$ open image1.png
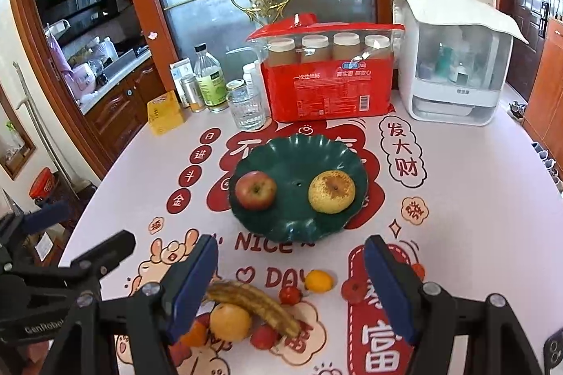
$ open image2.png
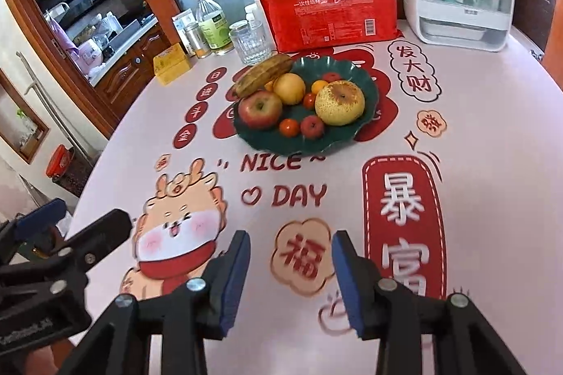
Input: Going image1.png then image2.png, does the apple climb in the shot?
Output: Yes.
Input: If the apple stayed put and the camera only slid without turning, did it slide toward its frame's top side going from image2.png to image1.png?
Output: Yes.
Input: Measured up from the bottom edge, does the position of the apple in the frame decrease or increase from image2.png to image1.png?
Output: Decrease.
